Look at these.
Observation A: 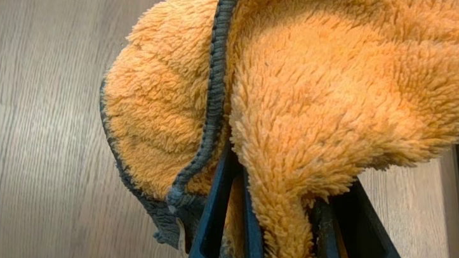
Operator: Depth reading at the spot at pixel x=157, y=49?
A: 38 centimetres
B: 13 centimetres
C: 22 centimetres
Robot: B
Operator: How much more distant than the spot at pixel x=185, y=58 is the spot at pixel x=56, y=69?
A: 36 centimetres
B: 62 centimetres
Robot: B
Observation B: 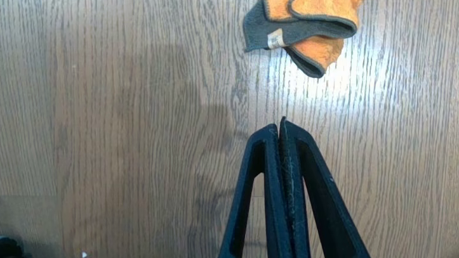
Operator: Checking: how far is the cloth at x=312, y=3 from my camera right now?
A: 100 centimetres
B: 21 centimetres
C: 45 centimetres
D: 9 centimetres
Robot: C
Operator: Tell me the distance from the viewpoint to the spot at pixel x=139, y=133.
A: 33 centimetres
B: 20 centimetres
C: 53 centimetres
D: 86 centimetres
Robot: C
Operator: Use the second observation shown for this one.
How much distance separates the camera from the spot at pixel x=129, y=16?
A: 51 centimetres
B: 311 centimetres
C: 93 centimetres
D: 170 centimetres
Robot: A
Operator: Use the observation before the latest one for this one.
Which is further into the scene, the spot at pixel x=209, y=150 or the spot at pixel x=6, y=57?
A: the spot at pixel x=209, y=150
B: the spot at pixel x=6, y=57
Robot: B
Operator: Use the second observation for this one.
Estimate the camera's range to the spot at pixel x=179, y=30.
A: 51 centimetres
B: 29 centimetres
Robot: A
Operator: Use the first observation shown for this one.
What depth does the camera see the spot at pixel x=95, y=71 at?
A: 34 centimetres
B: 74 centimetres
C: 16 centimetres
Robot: B
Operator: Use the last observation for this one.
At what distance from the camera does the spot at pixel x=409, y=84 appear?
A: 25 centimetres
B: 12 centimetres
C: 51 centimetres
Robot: C
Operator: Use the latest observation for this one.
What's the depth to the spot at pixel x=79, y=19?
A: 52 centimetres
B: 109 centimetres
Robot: A
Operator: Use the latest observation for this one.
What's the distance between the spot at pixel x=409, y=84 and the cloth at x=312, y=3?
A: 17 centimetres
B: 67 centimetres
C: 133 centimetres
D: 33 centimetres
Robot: A
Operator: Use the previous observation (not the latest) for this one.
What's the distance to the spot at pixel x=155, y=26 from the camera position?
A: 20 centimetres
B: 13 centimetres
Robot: B
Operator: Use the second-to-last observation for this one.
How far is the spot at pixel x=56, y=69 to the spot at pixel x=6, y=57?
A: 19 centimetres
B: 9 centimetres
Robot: B
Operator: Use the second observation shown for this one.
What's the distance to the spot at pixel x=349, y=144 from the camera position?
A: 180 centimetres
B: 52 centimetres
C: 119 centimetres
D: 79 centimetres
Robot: B
